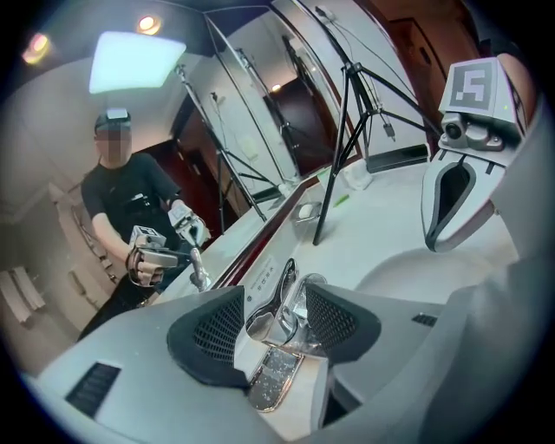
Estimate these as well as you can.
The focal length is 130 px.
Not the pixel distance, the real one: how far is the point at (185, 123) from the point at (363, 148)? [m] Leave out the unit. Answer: 1.664
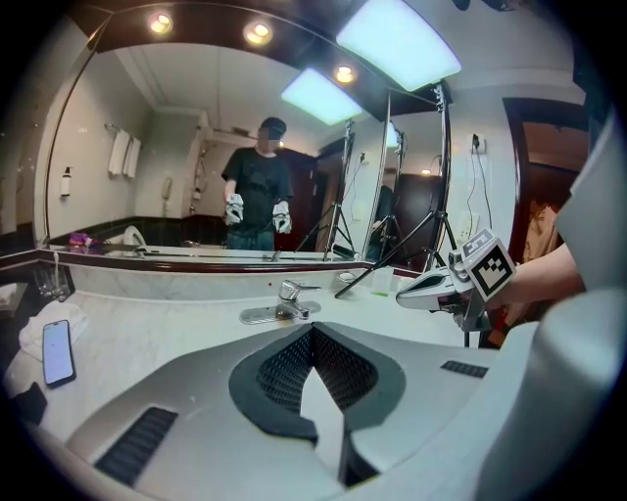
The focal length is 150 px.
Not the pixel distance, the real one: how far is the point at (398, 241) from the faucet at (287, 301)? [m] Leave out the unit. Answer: 0.827
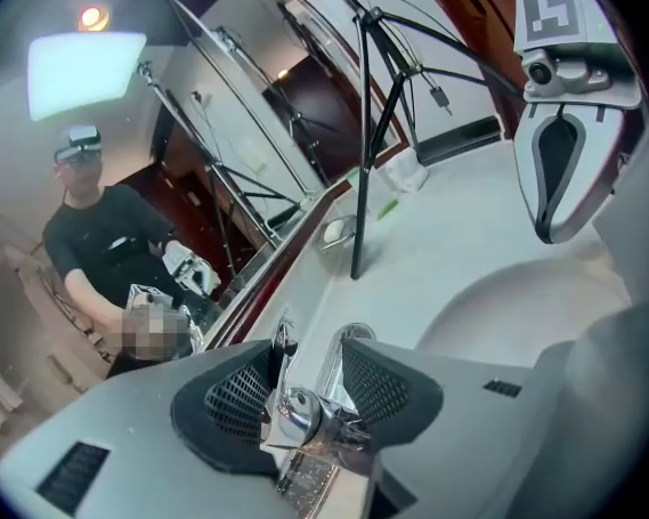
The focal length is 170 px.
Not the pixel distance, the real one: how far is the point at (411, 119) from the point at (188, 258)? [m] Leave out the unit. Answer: 0.769
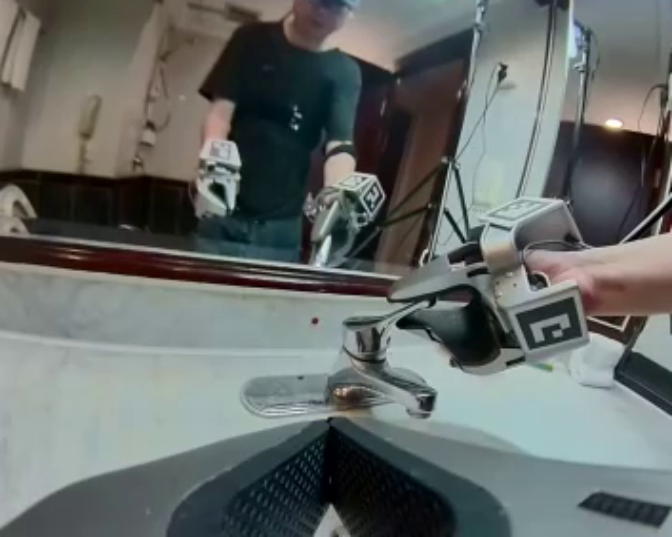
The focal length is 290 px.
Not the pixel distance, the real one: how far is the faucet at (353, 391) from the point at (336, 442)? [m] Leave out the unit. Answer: 0.262
